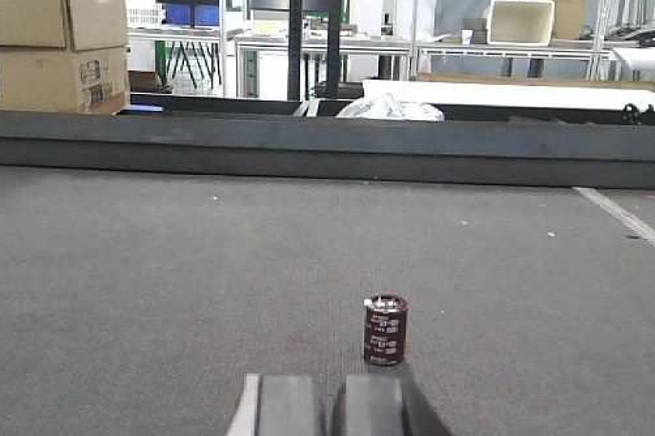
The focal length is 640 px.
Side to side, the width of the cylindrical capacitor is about 2.7 cm.
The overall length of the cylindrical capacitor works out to 4.9 cm.
